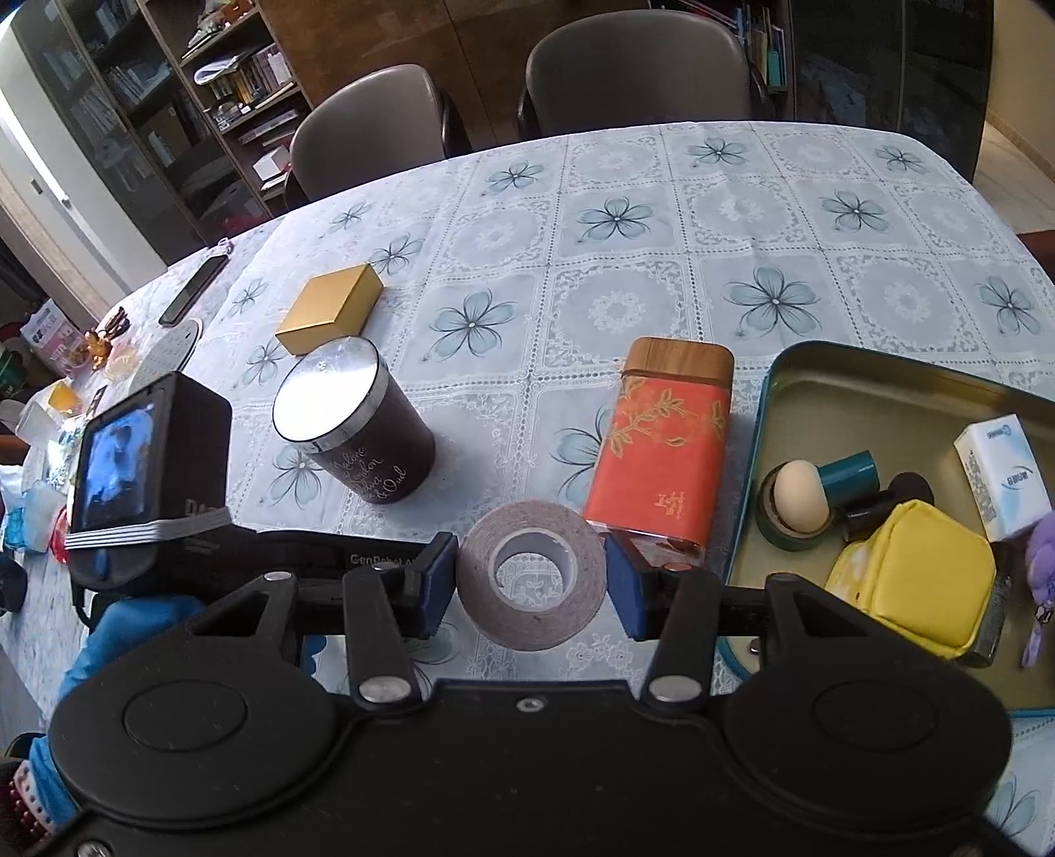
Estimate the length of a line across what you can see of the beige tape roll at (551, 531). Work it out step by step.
Real size ~ 4.1 cm
Edges: (525, 500), (537, 650)
Apparent size = sqrt((537 - 525)**2 + (650 - 500)**2) = 150 px
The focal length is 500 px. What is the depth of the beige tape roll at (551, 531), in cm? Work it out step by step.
Depth = focal length * real size / apparent size = 500 * 4.1 / 150 = 13.7 cm
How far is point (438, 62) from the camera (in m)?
1.227
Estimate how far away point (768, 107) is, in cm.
77.9
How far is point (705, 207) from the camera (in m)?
0.423
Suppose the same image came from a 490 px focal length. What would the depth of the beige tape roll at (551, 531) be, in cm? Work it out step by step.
Depth = focal length * real size / apparent size = 490 * 4.1 / 150 = 13.4 cm
